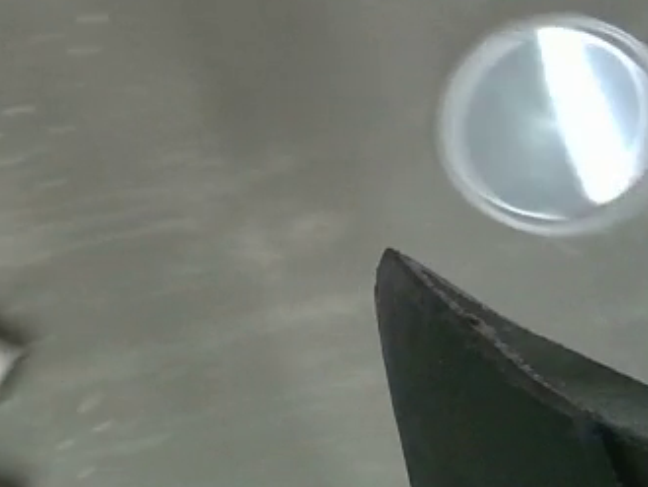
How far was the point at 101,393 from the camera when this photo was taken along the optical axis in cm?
29.1

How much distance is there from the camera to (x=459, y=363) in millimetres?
109

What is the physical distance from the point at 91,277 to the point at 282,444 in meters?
0.093

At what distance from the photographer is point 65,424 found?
29.7cm

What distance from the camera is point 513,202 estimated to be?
26.0 cm

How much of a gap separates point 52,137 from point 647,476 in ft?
0.775

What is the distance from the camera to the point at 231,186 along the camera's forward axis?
26.4cm

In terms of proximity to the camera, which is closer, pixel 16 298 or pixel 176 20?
pixel 176 20

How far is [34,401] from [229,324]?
3.41 inches

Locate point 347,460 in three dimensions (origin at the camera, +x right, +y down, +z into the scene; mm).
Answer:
(7, 78, 291)

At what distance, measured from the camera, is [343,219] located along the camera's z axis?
265 millimetres

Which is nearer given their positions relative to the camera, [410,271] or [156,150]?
[410,271]

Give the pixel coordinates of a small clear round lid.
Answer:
(558, 123)

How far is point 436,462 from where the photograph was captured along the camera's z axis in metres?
0.120

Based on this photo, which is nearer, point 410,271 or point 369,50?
point 410,271

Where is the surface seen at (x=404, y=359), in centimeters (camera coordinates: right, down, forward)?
(1.3, 1.9, 13.5)

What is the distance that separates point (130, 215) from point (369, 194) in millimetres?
84

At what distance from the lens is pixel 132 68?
0.833 feet
